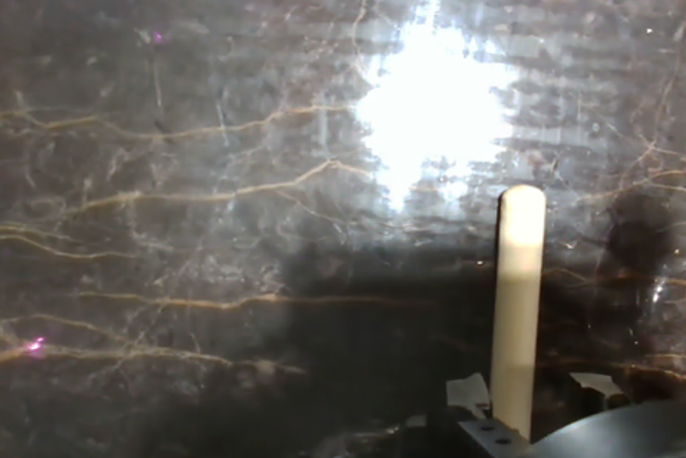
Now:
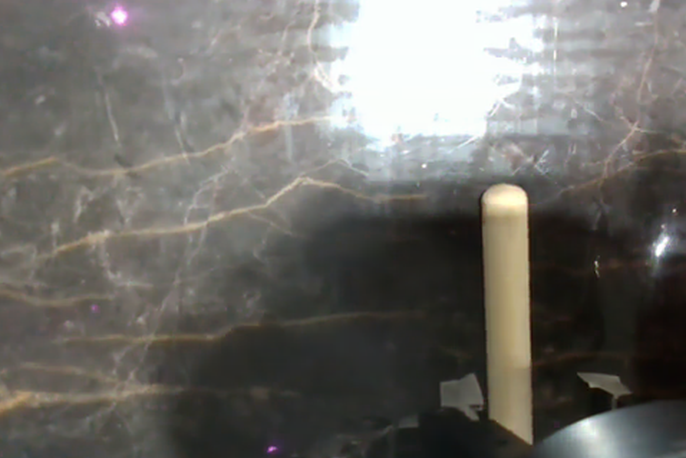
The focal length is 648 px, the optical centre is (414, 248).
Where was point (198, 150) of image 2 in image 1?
[236, 124]
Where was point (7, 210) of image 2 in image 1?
[43, 162]
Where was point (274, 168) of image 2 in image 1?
[306, 149]
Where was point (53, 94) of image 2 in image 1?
[105, 56]
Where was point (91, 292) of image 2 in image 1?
[113, 249]
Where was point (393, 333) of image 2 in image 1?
[402, 322]
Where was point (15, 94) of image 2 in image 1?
[69, 52]
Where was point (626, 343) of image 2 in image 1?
[626, 355]
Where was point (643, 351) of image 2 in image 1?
[642, 364]
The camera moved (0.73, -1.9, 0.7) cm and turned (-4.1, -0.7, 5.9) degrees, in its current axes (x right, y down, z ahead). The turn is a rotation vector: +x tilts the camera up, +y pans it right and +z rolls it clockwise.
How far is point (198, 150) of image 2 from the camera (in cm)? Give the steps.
Same point in image 1: (236, 124)
Lens distortion: small
With the camera's turn undone = (236, 124) rotated by (4.1, 0.7, -5.9) degrees = (227, 95)
Disparity in y = 95 - 150 = -55 px
Pixels from centre = 95 - 248 = -153 px
Depth = (focal length × move down - pixels from centre × move ahead) / disparity = (648 × (-1.9) - (-153) × 0.7) / (-55) = (-1231.2 - (-107.1)) / (-55) = -1124.1 / (-55) = 20.4 cm
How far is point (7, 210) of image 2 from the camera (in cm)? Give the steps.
Same point in image 1: (43, 162)
Lens distortion: small
With the camera's turn undone = (43, 162) rotated by (4.1, 0.7, -5.9) degrees = (41, 154)
Disparity in y = 154 - 210 = -56 px
Pixels from centre = 154 - 248 = -94 px
Depth = (focal length × move down - pixels from centre × move ahead) / disparity = (648 × (-1.9) - (-94) × 0.7) / (-56) = (-1231.2 - (-65.8)) / (-56) = -1165.4 / (-56) = 20.8 cm
